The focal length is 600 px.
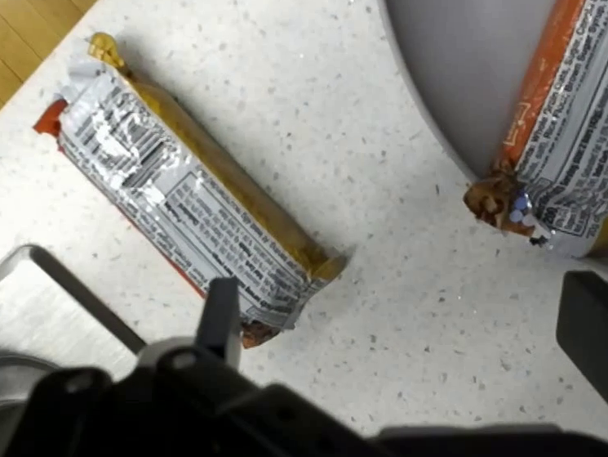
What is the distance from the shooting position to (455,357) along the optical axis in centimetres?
23.6

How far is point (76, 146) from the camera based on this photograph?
211 mm

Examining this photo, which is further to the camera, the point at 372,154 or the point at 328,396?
the point at 328,396

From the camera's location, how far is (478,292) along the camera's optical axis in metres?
0.23

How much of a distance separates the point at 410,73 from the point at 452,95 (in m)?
0.02

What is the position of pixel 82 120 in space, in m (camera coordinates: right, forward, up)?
(-0.078, 0.209, 0.038)

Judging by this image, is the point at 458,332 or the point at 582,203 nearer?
the point at 582,203

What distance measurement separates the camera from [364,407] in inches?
9.65

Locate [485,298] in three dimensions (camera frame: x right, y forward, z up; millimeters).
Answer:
(69, 230, -27)

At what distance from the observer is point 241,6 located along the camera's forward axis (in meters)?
0.21

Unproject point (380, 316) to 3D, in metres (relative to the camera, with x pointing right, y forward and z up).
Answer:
(0.030, 0.236, -0.035)

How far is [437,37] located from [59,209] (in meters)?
0.16

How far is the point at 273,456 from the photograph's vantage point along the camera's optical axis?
8.5 centimetres

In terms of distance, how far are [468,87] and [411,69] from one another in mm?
21

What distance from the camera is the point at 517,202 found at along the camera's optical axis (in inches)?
8.10

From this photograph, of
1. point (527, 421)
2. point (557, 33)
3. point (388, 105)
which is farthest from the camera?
point (527, 421)

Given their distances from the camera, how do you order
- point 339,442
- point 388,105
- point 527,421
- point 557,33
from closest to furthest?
1. point 339,442
2. point 557,33
3. point 388,105
4. point 527,421

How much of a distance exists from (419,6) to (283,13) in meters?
0.05

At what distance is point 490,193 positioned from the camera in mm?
204

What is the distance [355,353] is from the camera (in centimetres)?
24.0

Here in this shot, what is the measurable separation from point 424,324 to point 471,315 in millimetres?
18

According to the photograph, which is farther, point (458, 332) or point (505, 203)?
point (458, 332)

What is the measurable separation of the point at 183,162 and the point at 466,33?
10.6 cm
